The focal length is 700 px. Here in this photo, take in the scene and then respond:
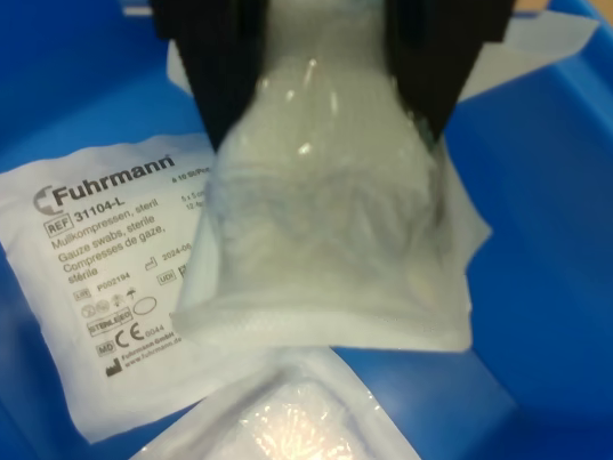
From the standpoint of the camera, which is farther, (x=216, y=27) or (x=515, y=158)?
(x=515, y=158)

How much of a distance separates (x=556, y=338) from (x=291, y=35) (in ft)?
0.411

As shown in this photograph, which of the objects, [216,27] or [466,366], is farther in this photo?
[466,366]

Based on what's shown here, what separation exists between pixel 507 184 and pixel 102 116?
5.75 inches

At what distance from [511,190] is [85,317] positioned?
0.114 metres

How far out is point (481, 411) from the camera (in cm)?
23.2

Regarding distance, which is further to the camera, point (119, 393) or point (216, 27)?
point (119, 393)

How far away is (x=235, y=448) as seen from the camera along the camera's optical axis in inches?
7.49

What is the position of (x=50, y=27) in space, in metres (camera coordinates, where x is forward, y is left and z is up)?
(0.231, 0.084, 0.067)

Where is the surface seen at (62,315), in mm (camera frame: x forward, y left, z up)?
(188, 65, -23)

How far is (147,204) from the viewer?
0.201 m

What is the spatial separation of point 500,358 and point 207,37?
16.7 centimetres

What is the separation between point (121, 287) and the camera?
0.192m

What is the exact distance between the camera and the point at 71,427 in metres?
0.207

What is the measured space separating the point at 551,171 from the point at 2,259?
0.164m

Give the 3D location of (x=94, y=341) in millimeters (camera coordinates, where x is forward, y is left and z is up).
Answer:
(186, 56, -29)

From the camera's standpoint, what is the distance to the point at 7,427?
19.7 cm

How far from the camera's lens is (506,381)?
9.14 inches

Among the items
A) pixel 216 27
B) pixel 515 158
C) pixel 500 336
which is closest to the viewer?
pixel 216 27

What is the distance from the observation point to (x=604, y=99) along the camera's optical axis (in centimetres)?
13.7

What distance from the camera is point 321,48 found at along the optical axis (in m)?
0.106

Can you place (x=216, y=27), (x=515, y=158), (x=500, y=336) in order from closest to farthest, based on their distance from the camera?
(x=216, y=27)
(x=515, y=158)
(x=500, y=336)

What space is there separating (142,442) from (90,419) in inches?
1.17
